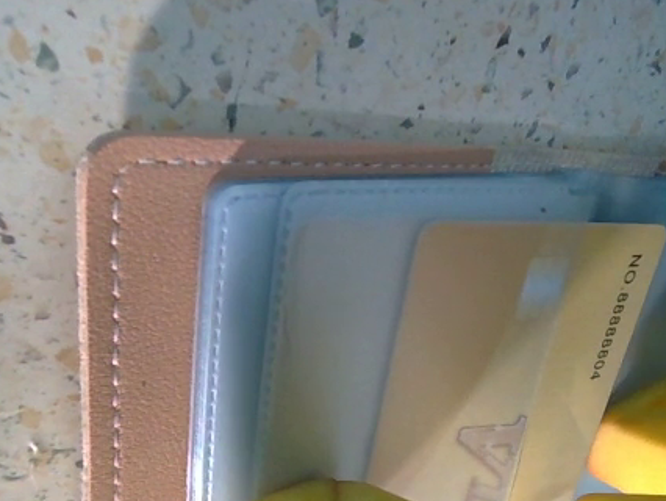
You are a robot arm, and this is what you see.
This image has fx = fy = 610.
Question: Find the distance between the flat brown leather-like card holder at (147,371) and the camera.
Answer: 7.7 centimeters

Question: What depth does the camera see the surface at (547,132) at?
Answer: 10.4 centimeters

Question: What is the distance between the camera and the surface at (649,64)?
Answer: 11.2 centimeters

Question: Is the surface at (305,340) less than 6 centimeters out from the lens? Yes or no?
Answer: no

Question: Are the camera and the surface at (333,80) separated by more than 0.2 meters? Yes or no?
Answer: no

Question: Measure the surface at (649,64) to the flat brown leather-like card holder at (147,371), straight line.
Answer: 10.1 centimeters

